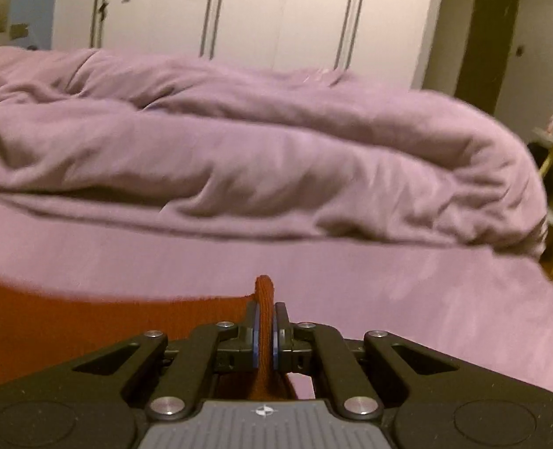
(1) What distance is the point at (214, 273) from the camera at in inches? Digits only.
Solution: 12.7
(2) Guess how far the point at (98, 438) is from the lens. Use inches. Digits only.
Solution: 1.6
(3) Estimate depth: the point at (410, 273). Use inches. Digits only.
Solution: 14.2
(4) Ranking the point at (381, 29) and the point at (113, 352) by distance from the camera, which comes out farther?
Solution: point at (381, 29)
